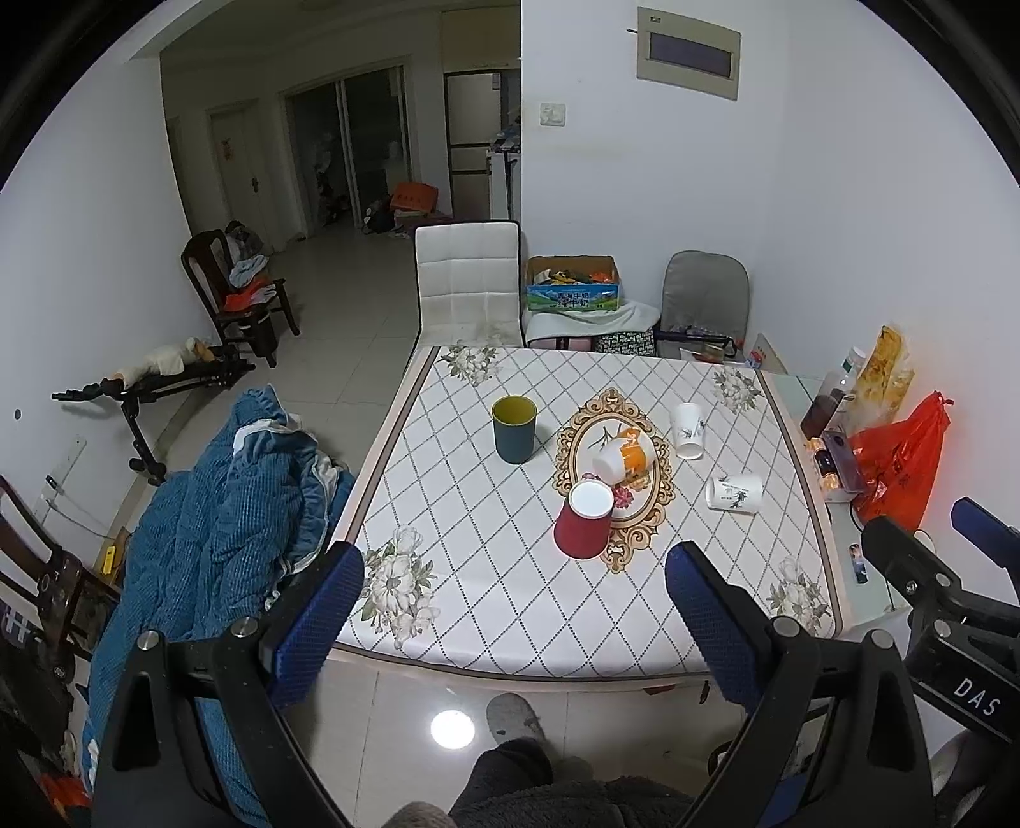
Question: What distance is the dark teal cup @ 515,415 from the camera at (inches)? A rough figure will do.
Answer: approx. 26 inches

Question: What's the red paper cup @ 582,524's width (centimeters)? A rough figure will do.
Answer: approx. 7 centimeters

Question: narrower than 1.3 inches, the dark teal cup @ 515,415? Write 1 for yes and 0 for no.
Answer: 0

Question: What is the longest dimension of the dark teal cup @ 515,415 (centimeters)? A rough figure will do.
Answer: approx. 12 centimeters

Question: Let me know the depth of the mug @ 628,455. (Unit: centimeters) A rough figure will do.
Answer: approx. 62 centimeters

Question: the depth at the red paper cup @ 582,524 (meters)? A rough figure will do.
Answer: approx. 0.51 meters

